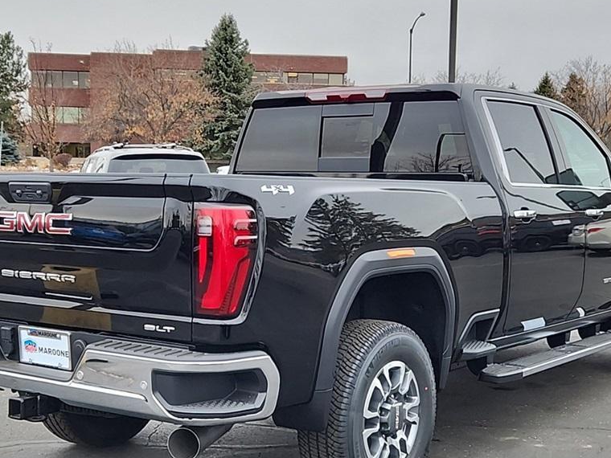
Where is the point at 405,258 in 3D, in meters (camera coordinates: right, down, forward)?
(0.48, 0.14, 4.19)

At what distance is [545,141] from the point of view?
5.78m

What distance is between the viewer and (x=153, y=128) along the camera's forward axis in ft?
125

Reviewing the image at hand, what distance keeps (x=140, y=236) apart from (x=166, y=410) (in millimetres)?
718

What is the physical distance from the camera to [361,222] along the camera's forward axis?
3.96 metres

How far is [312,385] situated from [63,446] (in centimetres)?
211

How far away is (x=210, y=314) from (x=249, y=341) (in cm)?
21

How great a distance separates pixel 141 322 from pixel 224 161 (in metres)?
36.1

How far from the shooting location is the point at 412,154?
5.28 meters

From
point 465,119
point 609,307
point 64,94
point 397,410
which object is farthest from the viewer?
point 64,94

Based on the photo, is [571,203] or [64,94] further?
[64,94]

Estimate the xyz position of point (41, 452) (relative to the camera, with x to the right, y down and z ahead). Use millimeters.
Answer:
(-1542, 1308, 5029)

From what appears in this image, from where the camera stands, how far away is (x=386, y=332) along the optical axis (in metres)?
4.13

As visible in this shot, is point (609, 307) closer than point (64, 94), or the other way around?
point (609, 307)

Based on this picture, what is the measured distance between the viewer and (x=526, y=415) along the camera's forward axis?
5.83 meters

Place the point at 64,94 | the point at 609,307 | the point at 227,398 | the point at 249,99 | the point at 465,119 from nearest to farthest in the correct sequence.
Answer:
the point at 227,398, the point at 465,119, the point at 609,307, the point at 249,99, the point at 64,94

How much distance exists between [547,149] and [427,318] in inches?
71.2

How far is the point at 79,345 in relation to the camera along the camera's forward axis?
3.69m

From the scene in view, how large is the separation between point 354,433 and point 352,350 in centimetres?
37

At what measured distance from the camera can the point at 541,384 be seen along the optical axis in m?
6.74

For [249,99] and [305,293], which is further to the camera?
[249,99]

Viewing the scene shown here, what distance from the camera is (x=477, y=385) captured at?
6.73 metres

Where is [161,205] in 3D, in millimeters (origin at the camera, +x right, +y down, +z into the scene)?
(-583, -96, 3504)
